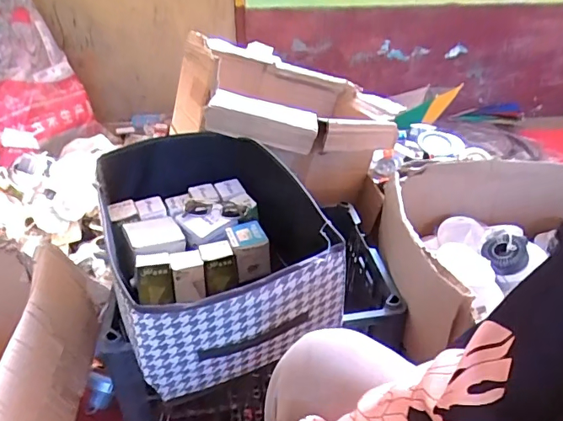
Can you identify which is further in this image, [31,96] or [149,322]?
[31,96]

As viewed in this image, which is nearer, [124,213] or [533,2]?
[124,213]

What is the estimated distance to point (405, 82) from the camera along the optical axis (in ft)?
7.413

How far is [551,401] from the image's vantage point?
222mm

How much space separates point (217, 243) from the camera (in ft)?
2.689

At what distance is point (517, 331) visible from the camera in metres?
0.249

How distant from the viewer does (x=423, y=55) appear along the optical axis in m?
2.009

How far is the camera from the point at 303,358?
44.3cm

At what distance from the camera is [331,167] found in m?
1.070

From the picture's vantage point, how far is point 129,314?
1.826 ft

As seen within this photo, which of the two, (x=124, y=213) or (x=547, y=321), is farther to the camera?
(x=124, y=213)

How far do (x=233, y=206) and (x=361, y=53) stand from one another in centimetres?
148.5

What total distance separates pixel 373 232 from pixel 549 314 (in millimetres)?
993

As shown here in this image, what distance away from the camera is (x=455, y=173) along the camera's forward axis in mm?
1002

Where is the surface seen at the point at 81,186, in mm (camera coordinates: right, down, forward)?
(-588, -71, 1380)

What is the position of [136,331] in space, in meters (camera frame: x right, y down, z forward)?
(-0.174, 0.145, 0.563)

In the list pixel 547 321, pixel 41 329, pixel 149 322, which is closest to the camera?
pixel 547 321

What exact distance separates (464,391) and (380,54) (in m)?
2.046

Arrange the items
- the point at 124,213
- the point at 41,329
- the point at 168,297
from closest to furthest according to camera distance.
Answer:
1. the point at 41,329
2. the point at 168,297
3. the point at 124,213

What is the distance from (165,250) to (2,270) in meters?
0.282

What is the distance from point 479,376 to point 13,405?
550mm

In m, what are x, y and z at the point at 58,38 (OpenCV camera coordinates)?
(-1.076, -0.832, 2.269)

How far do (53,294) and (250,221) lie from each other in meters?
0.346
